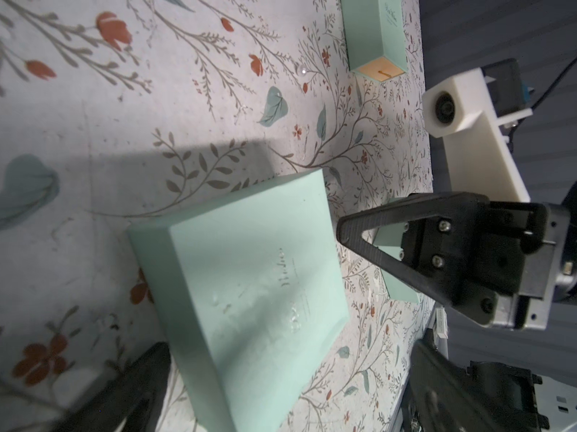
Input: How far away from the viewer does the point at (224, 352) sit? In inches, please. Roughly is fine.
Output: 3
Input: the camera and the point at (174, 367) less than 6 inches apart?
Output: yes
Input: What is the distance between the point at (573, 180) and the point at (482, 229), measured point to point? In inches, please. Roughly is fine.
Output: 22
